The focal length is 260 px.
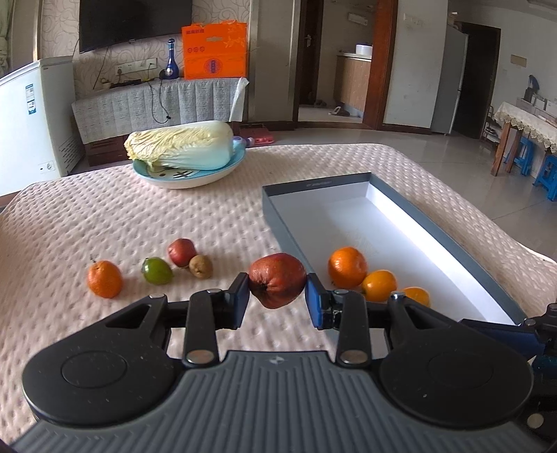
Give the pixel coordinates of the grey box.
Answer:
[295, 232]

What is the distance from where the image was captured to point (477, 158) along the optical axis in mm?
2316

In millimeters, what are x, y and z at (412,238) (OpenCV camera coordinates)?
(174, 26, 305)

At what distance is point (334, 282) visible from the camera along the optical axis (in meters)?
0.238

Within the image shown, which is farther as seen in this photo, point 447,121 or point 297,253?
point 447,121

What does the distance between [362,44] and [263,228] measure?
10.687 ft

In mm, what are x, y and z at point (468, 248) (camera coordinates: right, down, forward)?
(274, 43, 300)

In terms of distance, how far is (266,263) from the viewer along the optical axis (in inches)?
5.61

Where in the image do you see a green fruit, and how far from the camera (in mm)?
(157, 271), 228 mm

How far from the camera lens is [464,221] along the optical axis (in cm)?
35.4

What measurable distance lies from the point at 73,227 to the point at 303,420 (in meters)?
0.395

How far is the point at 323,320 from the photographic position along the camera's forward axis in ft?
0.333

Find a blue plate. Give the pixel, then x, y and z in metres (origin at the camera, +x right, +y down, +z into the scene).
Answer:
[195,178], at (-0.117, -0.058, 0.356)

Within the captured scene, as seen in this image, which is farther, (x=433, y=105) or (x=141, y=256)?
(x=433, y=105)

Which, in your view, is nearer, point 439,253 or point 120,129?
point 439,253

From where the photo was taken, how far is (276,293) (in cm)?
13.5

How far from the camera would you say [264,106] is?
2.027 metres

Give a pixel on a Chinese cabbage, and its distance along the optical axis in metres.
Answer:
(181,145), 0.388 metres

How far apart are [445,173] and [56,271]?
7.741ft

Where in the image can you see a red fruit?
(181, 252)

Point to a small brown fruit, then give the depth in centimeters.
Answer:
(200,266), 24.0 centimeters

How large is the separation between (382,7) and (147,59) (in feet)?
7.314

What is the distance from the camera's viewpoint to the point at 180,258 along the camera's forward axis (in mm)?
245
